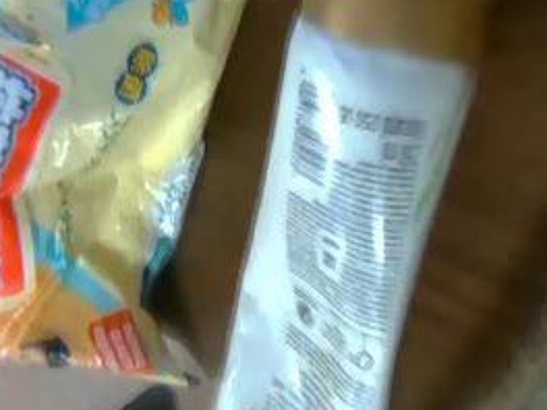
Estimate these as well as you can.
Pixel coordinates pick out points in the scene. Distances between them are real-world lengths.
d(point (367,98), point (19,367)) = 32.6 centimeters
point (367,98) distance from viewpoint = 16.0 centimeters
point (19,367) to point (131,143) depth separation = 17.7 centimeters
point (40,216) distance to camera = 24.2 centimeters
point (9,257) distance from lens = 24.3 centimeters
